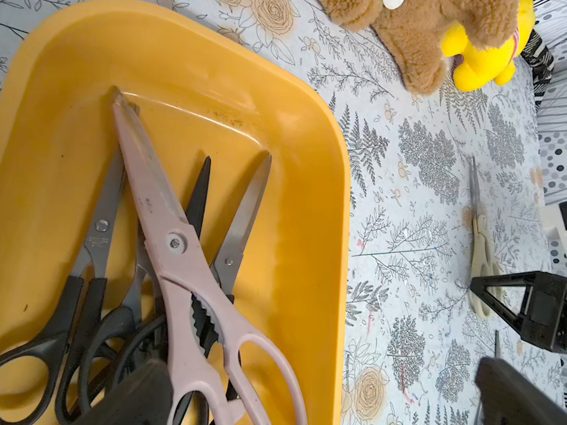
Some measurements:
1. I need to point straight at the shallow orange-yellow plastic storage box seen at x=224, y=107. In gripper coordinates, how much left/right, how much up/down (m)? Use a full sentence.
It's 0.061 m left and 0.033 m up in the gripper's frame.
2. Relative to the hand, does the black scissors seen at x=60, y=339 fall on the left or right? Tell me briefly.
My answer: left.
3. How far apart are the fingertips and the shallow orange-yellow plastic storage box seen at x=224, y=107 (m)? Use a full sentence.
The shallow orange-yellow plastic storage box seen at x=224, y=107 is 0.169 m away.
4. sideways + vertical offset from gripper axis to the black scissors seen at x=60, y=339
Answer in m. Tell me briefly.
Go 0.117 m left and 0.039 m down.
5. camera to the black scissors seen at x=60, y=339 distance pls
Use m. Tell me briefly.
0.152 m.
